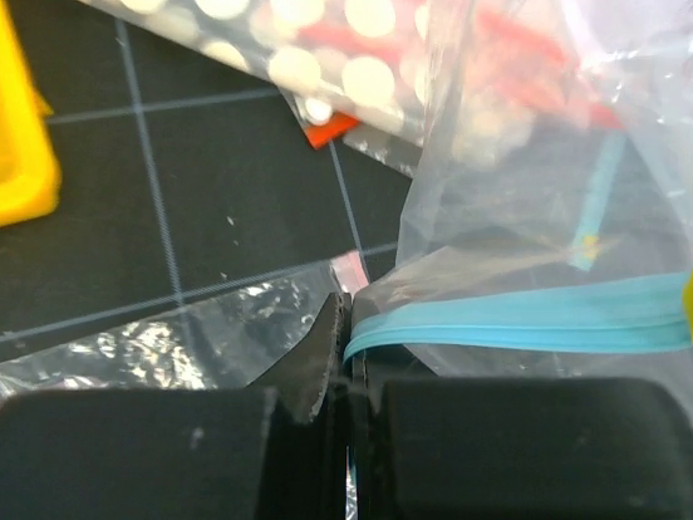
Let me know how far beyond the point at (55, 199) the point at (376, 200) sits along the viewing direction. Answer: 4.2 centimetres
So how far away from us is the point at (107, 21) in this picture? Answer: 27.9 centimetres
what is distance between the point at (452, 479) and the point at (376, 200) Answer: 27.3 centimetres
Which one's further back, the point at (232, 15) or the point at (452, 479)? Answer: the point at (232, 15)
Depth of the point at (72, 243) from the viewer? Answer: 25.7 centimetres
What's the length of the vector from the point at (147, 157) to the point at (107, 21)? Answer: 8.4 centimetres
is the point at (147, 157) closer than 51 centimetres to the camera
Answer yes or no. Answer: yes
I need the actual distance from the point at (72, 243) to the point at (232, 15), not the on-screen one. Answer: 14.8 centimetres
